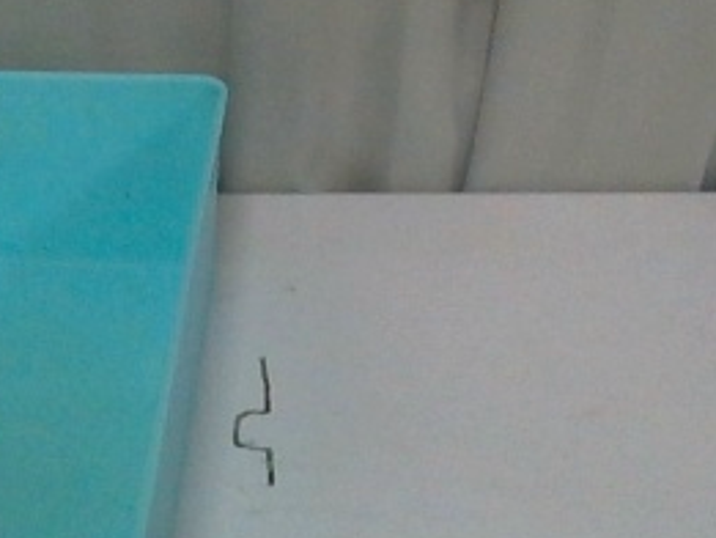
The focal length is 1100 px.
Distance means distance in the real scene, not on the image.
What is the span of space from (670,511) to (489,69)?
0.228m

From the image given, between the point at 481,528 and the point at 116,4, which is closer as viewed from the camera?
the point at 481,528

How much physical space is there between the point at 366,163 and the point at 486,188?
2.70 inches

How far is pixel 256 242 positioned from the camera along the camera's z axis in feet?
1.817

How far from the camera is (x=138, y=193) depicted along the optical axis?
50.4cm

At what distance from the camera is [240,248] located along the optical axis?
1.808ft

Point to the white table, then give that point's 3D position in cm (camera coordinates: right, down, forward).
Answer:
(596, 415), at (9.9, 6.0, 47.8)

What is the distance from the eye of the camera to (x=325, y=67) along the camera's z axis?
54.4 cm

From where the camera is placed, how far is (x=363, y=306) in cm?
52.1

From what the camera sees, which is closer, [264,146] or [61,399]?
[61,399]

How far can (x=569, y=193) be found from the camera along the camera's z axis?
0.610 metres

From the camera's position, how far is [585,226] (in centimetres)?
58.4

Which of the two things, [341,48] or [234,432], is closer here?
[234,432]

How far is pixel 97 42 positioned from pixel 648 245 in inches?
11.71

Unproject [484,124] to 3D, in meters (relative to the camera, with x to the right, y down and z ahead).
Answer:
(0.065, -0.076, 0.575)

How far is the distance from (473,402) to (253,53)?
0.649ft

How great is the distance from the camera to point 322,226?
0.568m

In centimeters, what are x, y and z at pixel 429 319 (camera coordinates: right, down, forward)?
(3.2, 2.2, 51.7)
